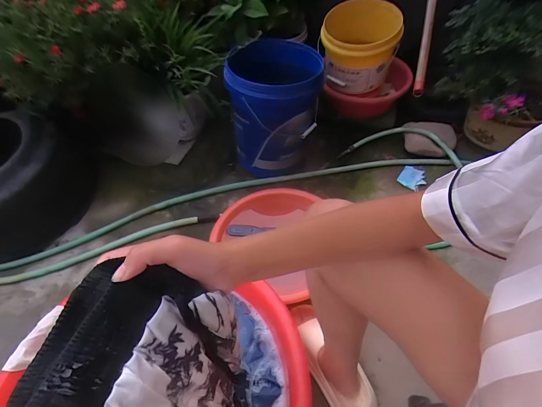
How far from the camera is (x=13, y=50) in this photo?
0.815 metres

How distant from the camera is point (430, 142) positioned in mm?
1065

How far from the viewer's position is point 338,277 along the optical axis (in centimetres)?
39.8

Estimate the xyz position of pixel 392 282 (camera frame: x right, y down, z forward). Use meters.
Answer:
(0.164, 0.106, 0.408)

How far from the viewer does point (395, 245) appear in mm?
342

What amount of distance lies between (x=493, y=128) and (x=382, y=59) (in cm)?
42.9

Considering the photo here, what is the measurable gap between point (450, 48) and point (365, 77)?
25.9 centimetres

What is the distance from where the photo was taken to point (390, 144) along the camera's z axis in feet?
3.631

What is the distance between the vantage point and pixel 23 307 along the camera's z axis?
0.863 metres

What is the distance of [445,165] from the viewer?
3.485 ft

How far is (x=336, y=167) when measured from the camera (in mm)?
1104

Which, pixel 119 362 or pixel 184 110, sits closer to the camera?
pixel 119 362

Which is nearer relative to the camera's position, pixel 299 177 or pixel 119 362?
pixel 119 362

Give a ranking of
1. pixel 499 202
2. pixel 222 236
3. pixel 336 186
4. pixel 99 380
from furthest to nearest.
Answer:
pixel 336 186 → pixel 222 236 → pixel 499 202 → pixel 99 380

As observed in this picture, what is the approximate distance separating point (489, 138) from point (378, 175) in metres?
0.373

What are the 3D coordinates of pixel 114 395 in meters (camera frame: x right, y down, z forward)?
(-0.106, 0.130, 0.205)

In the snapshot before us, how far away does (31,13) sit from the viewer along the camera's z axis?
0.840 metres

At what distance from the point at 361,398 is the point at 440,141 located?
2.835 feet

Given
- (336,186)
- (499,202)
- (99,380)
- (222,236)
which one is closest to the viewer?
(99,380)

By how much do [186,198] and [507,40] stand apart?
41.27 inches

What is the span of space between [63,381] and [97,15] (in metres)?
1.018

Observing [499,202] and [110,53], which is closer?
[499,202]

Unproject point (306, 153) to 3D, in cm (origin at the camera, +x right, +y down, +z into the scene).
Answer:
(12.3, -17.5, 104.8)
